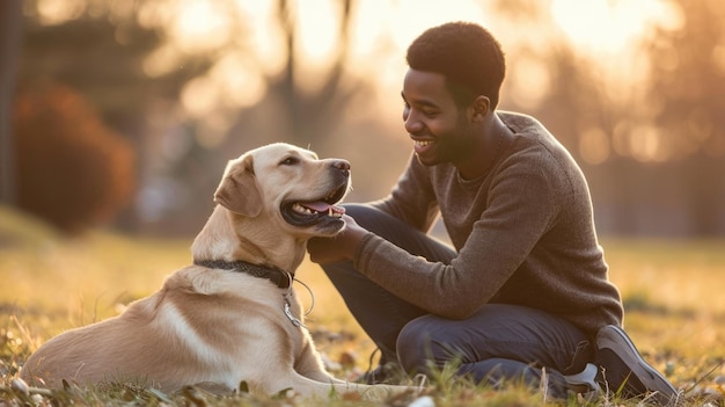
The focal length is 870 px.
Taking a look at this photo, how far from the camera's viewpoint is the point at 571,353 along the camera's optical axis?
13.8ft

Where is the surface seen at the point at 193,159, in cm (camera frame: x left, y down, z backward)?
(771, -201, -3981)

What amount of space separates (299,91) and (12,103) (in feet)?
34.5

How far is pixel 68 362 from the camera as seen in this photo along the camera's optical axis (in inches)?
159

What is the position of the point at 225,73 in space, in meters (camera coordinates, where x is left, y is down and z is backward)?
(4.53, -4.29, -28.73)

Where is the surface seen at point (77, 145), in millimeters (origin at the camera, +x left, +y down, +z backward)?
(7072, -1435, -21547)

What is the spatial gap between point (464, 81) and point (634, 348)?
1485 millimetres

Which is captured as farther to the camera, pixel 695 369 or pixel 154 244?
pixel 154 244

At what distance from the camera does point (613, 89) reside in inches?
1356

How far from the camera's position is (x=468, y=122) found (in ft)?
13.5

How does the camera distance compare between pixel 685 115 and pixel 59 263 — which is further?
pixel 685 115

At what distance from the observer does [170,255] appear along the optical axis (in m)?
18.1

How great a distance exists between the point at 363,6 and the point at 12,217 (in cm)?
1330

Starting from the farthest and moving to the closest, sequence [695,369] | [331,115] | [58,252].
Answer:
[331,115]
[58,252]
[695,369]

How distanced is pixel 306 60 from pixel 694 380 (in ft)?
80.8

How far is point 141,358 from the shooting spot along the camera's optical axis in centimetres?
402

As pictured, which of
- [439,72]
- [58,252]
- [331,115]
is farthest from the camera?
[331,115]

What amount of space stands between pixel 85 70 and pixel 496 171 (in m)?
23.6

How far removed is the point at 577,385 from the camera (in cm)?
398

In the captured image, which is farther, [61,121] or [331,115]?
[331,115]

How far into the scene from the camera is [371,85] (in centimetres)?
2944

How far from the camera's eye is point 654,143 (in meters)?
36.2

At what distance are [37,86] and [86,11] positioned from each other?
3144mm
